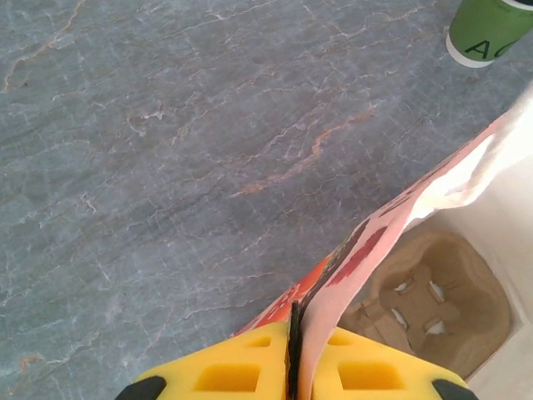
Question: If I tell the robot to shift its gripper rightward in the camera frame, will that help it reach the green cup seen at <499, 10>?
Answer: Yes.

Question: If paint floods the photo upward from the bottom, does the brown pulp cup carrier seen at <435, 304> stay clear of it longer than the green cup seen at <499, 10>?
Answer: No.

